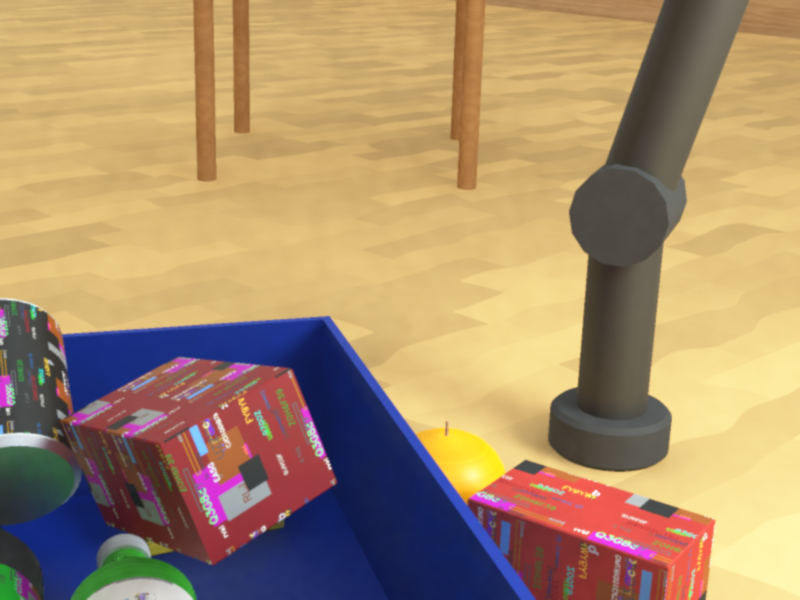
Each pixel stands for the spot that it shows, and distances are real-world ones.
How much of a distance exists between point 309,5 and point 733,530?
158.55 inches

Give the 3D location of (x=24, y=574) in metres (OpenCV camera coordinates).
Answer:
(-0.193, 0.141, 0.628)

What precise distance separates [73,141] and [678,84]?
1.407 meters

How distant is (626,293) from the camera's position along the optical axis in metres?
0.882

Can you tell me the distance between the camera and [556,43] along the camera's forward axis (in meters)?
3.631

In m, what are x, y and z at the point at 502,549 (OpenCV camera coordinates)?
(0.057, 0.138, 0.678)

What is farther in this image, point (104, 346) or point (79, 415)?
point (104, 346)

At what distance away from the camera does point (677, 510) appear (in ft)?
2.221

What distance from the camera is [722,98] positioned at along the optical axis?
269.1 centimetres

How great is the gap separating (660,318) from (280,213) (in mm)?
573

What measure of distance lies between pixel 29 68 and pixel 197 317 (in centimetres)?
181.5

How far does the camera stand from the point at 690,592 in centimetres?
65.9

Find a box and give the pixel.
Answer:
(200, 454)

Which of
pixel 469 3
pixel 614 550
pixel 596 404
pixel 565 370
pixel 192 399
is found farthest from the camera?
pixel 469 3

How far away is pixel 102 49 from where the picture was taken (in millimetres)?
3179

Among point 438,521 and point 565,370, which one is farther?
point 565,370

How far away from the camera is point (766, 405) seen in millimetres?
1039

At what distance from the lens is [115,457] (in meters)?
0.598
